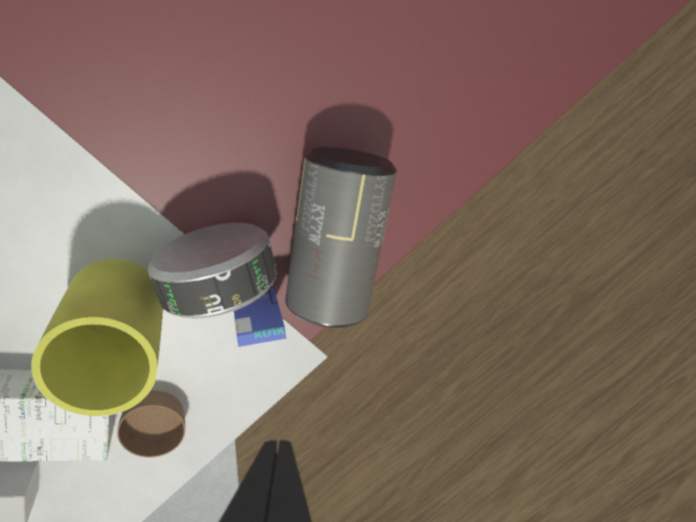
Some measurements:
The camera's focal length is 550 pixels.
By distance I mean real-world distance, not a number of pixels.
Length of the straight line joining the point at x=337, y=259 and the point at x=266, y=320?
0.072m
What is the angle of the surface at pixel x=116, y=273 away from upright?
1 degree
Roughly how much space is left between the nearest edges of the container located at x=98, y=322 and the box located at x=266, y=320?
0.052m
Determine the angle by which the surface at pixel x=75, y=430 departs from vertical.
90 degrees
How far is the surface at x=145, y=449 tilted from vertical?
3 degrees
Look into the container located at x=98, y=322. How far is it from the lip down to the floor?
0.092m
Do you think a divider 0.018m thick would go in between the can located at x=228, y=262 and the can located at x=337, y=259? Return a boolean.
false
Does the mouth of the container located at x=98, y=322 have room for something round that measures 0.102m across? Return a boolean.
false
